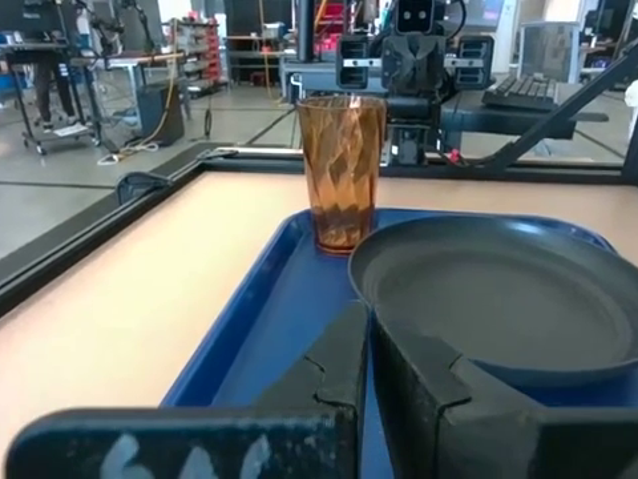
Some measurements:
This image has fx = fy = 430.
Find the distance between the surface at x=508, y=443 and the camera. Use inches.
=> Roughly 1.6 in.
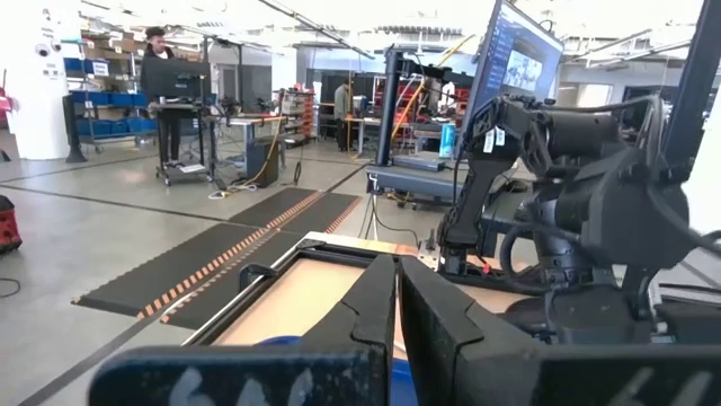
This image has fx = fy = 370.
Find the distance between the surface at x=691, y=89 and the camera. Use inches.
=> Roughly 24.2 in.
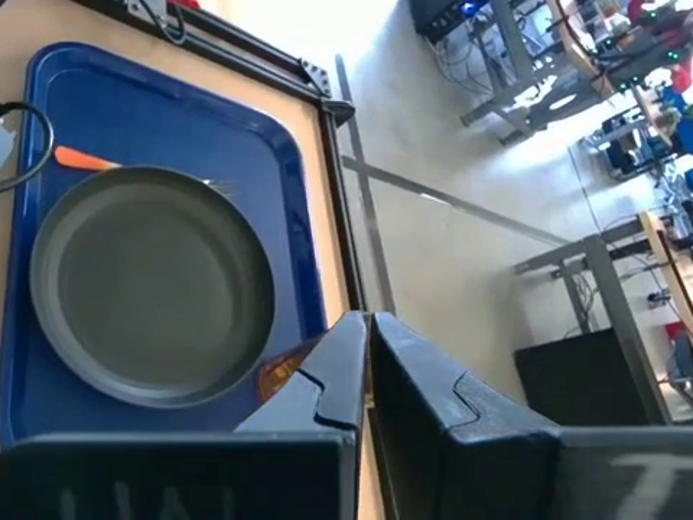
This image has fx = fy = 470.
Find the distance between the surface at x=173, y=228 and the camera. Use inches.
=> Roughly 20.1 in.
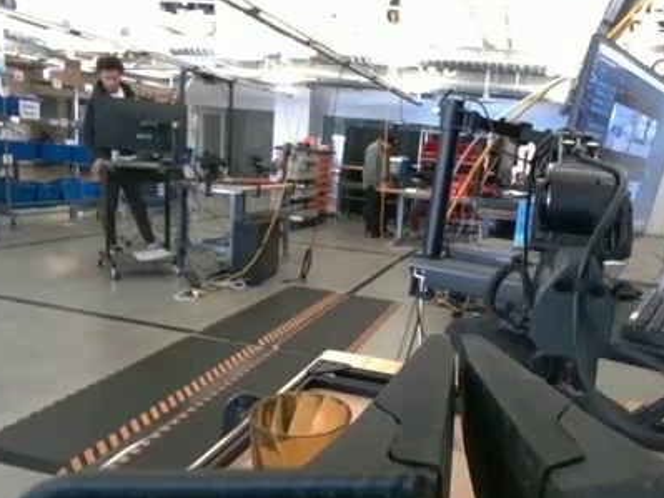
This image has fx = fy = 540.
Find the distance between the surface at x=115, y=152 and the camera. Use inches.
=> Roughly 186.2 in.
